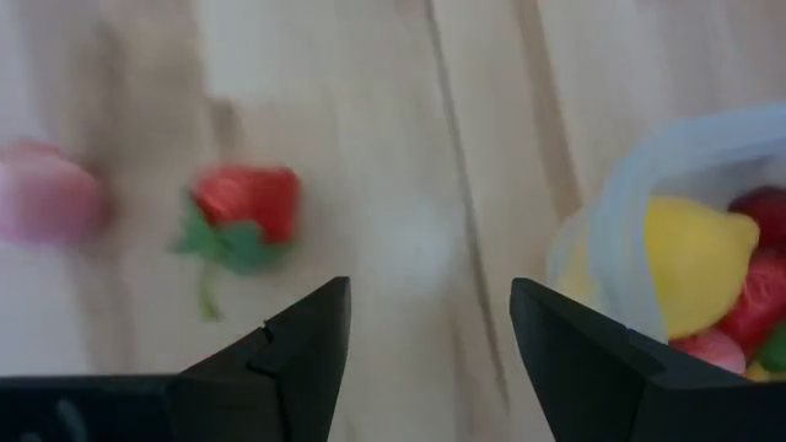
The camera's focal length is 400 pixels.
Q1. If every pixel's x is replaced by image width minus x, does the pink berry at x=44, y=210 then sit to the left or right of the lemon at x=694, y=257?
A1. right

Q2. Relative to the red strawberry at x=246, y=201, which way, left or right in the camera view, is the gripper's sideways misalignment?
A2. right

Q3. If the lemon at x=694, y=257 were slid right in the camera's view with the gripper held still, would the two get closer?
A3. no

